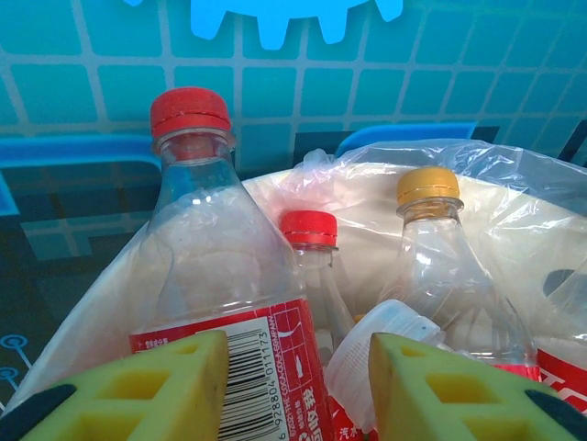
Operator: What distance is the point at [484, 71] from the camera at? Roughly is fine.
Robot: Approximately 249 mm.
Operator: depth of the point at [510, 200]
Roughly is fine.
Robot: Approximately 193 mm.
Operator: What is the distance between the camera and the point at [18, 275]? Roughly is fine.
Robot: That's 240 mm.
